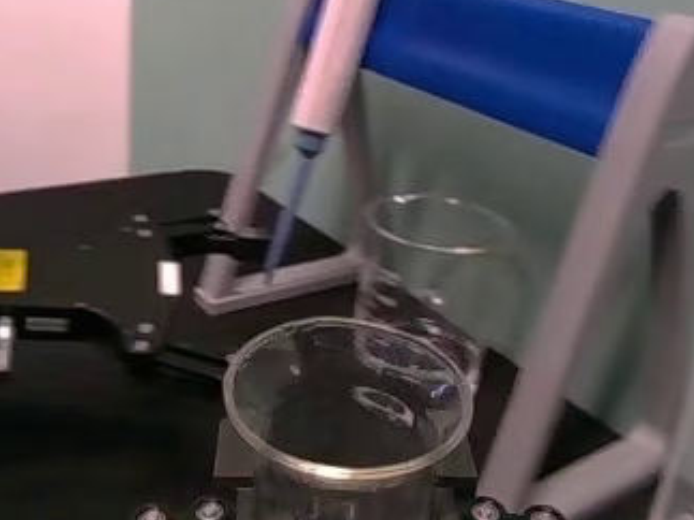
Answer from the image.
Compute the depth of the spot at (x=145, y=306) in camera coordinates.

Approximately 38.7 cm

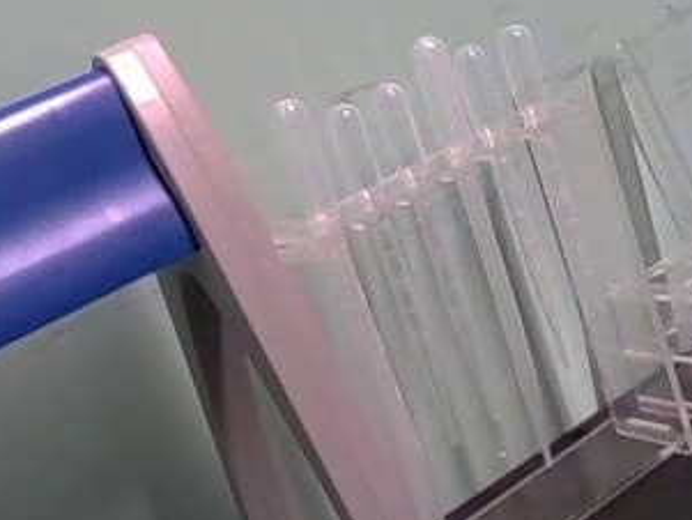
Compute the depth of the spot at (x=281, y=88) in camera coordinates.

Approximately 49.1 cm

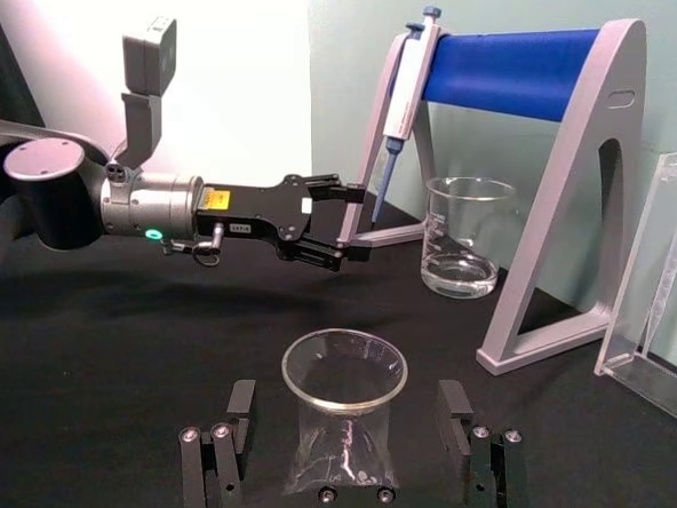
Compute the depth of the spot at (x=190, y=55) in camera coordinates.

Approximately 92.4 cm

